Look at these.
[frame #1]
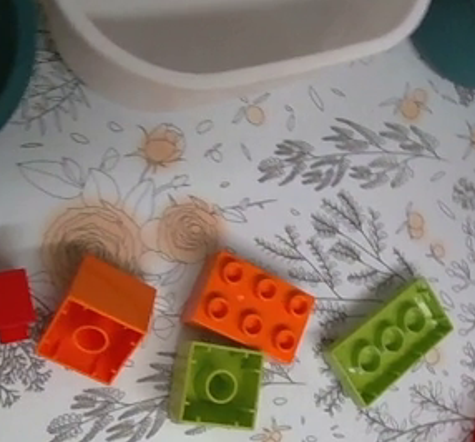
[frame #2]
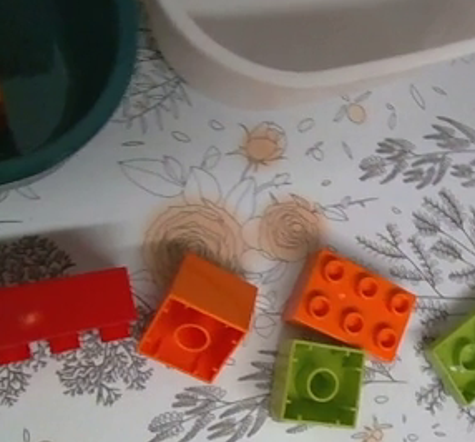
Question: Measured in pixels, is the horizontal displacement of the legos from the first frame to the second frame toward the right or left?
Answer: right

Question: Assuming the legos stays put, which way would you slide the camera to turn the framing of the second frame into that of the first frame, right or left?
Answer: right

